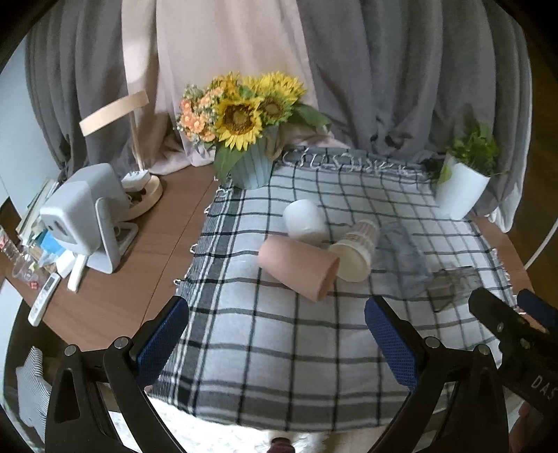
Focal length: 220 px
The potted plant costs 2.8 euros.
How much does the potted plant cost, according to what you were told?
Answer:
2.8 euros
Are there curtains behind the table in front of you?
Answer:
Yes, there are.
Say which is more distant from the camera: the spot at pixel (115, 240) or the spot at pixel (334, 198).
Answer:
spot at pixel (334, 198)
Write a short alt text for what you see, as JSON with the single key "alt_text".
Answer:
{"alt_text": "A table with a checked cloth, a vase of sunflowers, a potted plant and several household items, seen between dark gripper fingers"}
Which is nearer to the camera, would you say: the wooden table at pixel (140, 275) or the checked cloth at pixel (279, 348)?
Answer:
checked cloth
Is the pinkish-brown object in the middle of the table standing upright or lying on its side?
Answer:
It is lying on its side.
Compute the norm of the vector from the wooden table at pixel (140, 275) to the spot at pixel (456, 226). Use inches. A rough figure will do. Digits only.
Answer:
28
